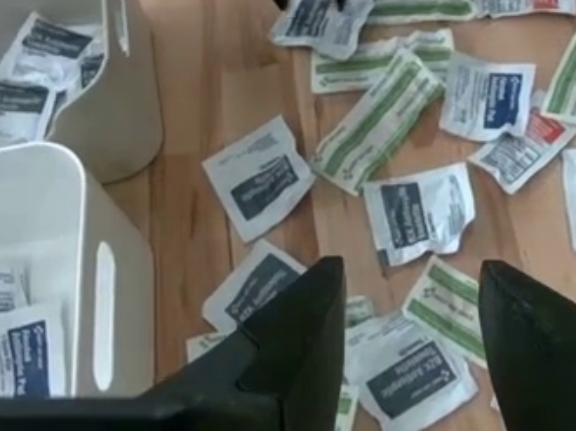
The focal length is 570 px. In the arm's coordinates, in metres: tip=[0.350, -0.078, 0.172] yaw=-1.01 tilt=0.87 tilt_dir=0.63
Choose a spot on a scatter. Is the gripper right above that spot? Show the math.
Scatter: pixel (416, 218)
Spot straight below the gripper: (422, 419)
Gap right in the image ≈ 0.001 m
Gap up in the image ≈ 0.094 m
Image right, in the arm's axes = (cos(yaw), sin(yaw)) = (cos(-1.01), sin(-1.01)) = (0.532, -0.847)
Image up, in the arm's axes = (-sin(yaw), cos(yaw)) = (0.847, 0.532)
Move = gap right × image right + gap up × image up = 0.001 × (0.532, -0.847) + 0.094 × (0.847, 0.532) = (0.080, 0.049) m
New position = tip + move = (0.350, -0.078) + (0.080, 0.049) = (0.430, -0.029) m
Distance to move = √(0.080² + 0.049²) = 0.094 m
Lined up (within 0.02 m)? 0.094 ≥ 0.02, so no
